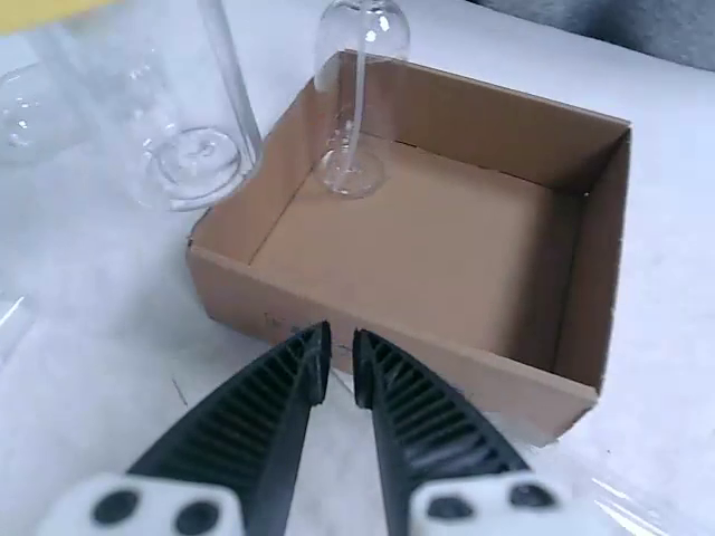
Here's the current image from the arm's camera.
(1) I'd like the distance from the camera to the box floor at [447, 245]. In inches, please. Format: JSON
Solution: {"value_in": 10.6}
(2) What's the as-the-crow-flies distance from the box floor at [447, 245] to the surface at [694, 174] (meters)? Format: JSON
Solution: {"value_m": 0.176}
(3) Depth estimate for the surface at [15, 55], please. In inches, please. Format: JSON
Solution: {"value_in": 13.6}
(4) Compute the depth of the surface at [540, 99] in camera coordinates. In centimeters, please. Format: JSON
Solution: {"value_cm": 25.2}
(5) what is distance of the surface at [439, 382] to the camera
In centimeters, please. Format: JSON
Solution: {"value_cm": 10.7}
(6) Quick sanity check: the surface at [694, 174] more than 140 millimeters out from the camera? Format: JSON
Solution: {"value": true}
